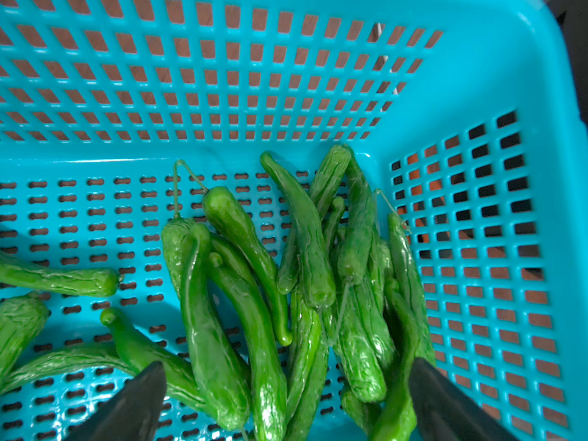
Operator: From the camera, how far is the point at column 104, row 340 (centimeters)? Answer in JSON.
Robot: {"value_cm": 14.9}
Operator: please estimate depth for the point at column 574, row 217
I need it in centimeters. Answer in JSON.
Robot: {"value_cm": 11.2}
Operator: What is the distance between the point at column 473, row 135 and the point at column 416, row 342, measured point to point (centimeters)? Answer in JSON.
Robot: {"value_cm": 11.7}
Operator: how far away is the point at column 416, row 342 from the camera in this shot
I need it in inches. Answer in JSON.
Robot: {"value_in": 5.7}
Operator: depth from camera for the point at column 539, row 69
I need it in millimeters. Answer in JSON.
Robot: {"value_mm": 114}
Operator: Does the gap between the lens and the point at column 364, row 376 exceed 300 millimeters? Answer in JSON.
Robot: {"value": false}
